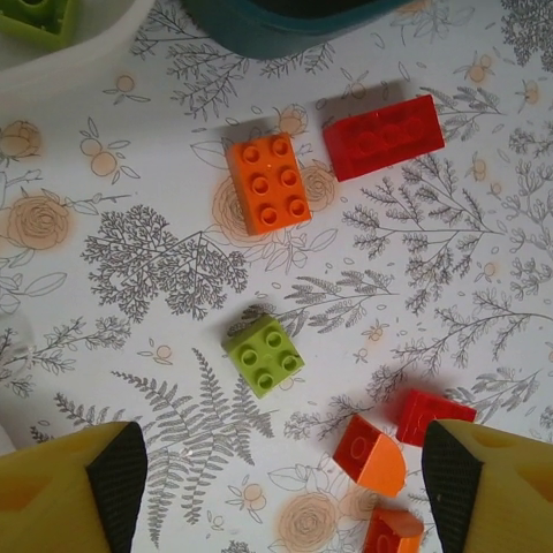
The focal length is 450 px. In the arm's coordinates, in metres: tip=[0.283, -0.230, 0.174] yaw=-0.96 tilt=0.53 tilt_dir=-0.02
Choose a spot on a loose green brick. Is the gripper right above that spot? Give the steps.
Loose green brick: at (264, 356)
Spot straight below the gripper: (185, 333)
Error right in the picture ≈ 0.039 m
Error up in the picture ≈ -0.013 m
Picture right, in the arm's axes = (cos(yaw), sin(yaw)) = (cos(-0.96), sin(-0.96)) = (0.574, -0.819)
Picture up, in the arm's axes = (-sin(yaw), cos(yaw)) = (0.819, 0.574)
Move = error right · picture right + error up · picture up = 0.039 · (0.574, -0.819) + (-0.013) · (0.819, 0.574) = (0.012, -0.039) m
New position = tip + move = (0.283, -0.230) + (0.012, -0.039) = (0.295, -0.269) m
Length of the move = √(0.012² + (-0.039)²) = 0.041 m
Lined up (within 0.02 m)? 0.041 ≥ 0.02, so no
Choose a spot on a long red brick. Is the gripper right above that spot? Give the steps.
Long red brick: at (383, 136)
Spot straight below the gripper: (185, 333)
Error right in the picture ≈ 0.107 m
Error up in the picture ≈ 0.107 m
Picture right, in the arm's axes = (cos(yaw), sin(yaw)) = (cos(-0.96), sin(-0.96)) = (0.574, -0.819)
Picture up, in the arm's axes = (-sin(yaw), cos(yaw)) = (0.819, 0.574)
Move = error right · picture right + error up · picture up = 0.107 · (0.574, -0.819) + 0.107 · (0.819, 0.574) = (0.149, -0.026) m
New position = tip + move = (0.283, -0.230) + (0.149, -0.026) = (0.432, -0.256) m
Length of the move = √(0.149² + (-0.026)²) = 0.151 m
Lined up (within 0.02 m)? 0.151 ≥ 0.02, so no
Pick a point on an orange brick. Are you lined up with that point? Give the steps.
Orange brick: at (267, 183)
Spot straight below the gripper: (185, 333)
Error right in the picture ≈ 0.040 m
Error up in the picture ≈ 0.078 m
Picture right, in the arm's axes = (cos(yaw), sin(yaw)) = (cos(-0.96), sin(-0.96)) = (0.574, -0.819)
Picture up, in the arm's axes = (-sin(yaw), cos(yaw)) = (0.819, 0.574)
Move = error right · picture right + error up · picture up = 0.040 · (0.574, -0.819) + 0.078 · (0.819, 0.574) = (0.087, 0.012) m
New position = tip + move = (0.283, -0.230) + (0.087, 0.012) = (0.370, -0.218) m
Length of the move = √(0.087² + 0.012²) = 0.088 m
Lined up (within 0.02 m)? 0.088 ≥ 0.02, so no
